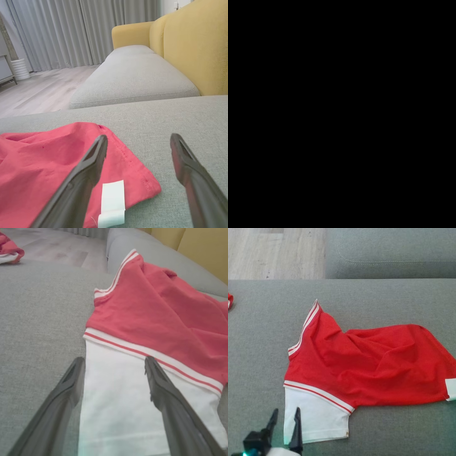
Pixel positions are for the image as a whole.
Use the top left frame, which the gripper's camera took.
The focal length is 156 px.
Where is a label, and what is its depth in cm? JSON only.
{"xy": [112, 196], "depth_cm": 16.6}
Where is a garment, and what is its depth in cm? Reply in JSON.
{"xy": [13, 165], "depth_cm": 19.4}
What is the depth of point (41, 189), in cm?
17.9
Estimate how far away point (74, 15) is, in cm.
310.2
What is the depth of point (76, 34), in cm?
327.6
